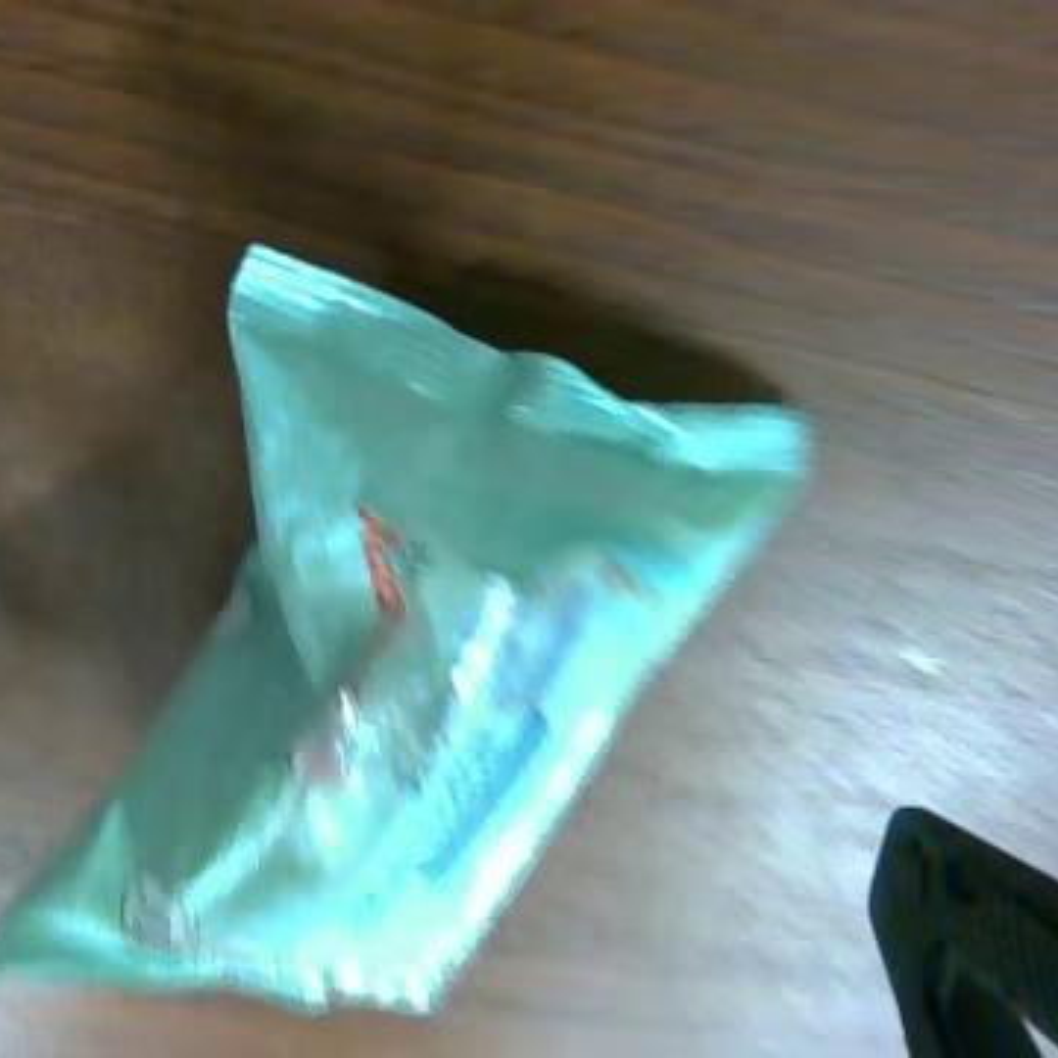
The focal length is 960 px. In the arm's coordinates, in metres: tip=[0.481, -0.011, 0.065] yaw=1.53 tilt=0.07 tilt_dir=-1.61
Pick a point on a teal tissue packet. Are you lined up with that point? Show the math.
Teal tissue packet: pixel (512, 518)
Spot straight below the gripper: (417, 699)
Error right in the image: about 0.011 m
Error up in the image: about 0.019 m
Image right, in the arm's axes = (cos(yaw), sin(yaw)) = (cos(1.53), sin(1.53)) = (0.041, 0.999)
Image up, in the arm's axes = (-sin(yaw), cos(yaw)) = (-0.999, 0.041)
Move = error right * image right + error up * image up = 0.011 * (0.041, 0.999) + 0.019 * (-0.999, 0.041) = (-0.019, 0.012) m
Goal = tip + move = (0.481, -0.011) + (-0.019, 0.012) = (0.462, 0.001) m
Distance to move = sqrt((-0.019)^2 + 0.012^2) = 0.022 m
Lined up (within 0.02 m)? 0.022 >= 0.02, so no
